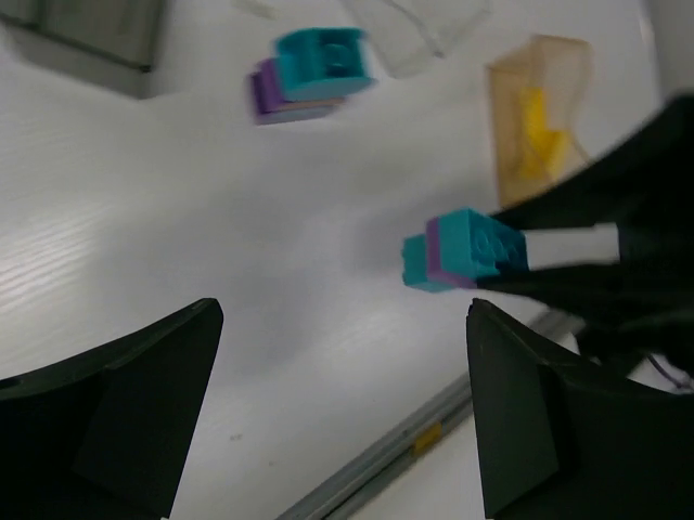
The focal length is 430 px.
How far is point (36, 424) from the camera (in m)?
0.061
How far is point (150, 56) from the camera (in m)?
0.241
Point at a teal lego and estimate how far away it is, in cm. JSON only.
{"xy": [321, 65], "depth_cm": 25.3}
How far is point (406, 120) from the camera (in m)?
0.401
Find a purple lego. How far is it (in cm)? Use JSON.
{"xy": [435, 271], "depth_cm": 23.7}
